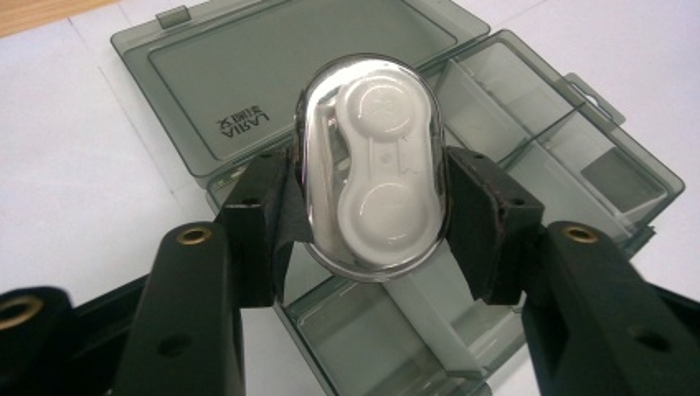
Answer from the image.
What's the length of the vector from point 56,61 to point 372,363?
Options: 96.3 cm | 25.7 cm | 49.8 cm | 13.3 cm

25.7 cm

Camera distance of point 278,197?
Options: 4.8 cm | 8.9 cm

8.9 cm

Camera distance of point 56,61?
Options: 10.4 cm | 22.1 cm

22.1 cm

